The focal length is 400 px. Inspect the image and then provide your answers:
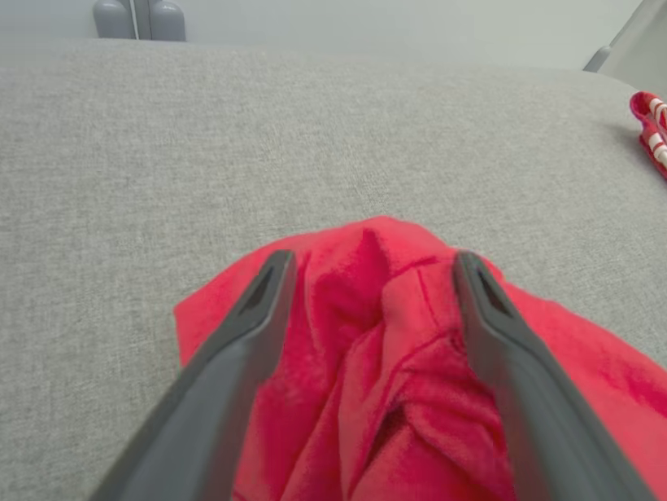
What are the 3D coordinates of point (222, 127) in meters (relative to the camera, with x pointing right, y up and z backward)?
(-0.062, 0.069, -0.223)

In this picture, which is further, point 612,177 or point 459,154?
point 612,177

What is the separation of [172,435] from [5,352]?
115 mm

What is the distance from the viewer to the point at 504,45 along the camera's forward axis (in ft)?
2.45

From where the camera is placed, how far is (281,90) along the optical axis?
260mm

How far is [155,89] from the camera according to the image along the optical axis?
0.764ft

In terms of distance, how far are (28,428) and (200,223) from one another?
0.312ft

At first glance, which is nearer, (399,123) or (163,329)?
(163,329)

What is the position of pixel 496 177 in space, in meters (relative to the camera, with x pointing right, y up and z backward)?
(0.108, 0.049, -0.254)

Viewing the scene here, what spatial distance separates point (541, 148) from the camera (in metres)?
0.29

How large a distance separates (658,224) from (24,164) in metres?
0.39

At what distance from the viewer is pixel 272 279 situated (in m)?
0.10

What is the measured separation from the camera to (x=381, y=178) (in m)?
0.23

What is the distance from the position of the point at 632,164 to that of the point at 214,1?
1.791 feet

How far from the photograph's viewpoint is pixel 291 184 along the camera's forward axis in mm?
208

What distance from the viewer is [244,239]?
183 mm

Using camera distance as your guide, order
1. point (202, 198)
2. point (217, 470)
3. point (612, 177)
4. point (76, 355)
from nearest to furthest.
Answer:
point (217, 470) < point (76, 355) < point (202, 198) < point (612, 177)

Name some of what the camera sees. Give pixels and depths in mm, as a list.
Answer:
- garment [411,386]: 93 mm
